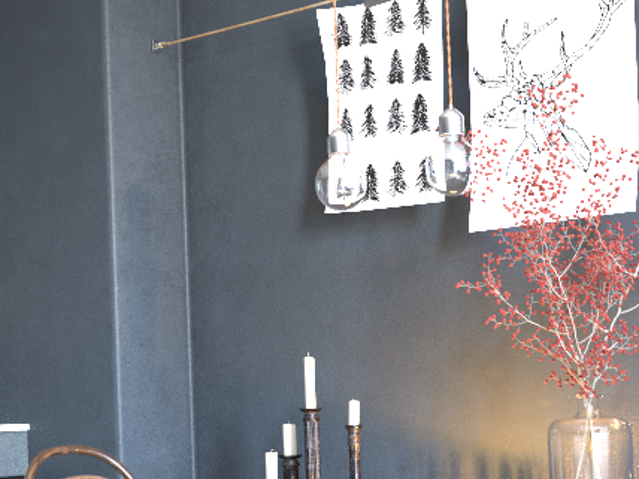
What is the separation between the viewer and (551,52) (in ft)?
10.6

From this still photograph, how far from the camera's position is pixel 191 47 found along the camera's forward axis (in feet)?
14.1

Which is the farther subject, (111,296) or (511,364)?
(111,296)

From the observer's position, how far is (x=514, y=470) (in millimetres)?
3342

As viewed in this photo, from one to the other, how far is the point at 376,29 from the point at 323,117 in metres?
0.35

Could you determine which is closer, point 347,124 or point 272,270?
point 347,124

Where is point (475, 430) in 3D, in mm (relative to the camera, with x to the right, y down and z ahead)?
(403, 494, 3431)

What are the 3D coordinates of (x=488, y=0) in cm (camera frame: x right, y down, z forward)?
(41, -58, 338)

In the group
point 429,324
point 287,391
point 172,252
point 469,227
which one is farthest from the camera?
point 172,252

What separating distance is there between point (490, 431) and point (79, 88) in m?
1.72

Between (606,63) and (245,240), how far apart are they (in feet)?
4.38

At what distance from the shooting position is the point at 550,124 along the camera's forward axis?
323cm

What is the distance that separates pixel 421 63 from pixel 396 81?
9cm

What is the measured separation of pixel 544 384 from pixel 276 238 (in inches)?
40.3

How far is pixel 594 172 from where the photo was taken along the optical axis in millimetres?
3127

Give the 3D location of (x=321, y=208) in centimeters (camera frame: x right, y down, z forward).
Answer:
(0, -9, 385)

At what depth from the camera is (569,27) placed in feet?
10.5

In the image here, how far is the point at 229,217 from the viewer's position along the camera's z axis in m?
4.12

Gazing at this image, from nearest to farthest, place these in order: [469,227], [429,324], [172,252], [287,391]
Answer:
[469,227] < [429,324] < [287,391] < [172,252]

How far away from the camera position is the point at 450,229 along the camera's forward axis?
3533 millimetres

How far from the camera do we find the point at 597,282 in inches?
127

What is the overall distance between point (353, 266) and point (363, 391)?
0.35 meters

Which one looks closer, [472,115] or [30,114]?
[472,115]
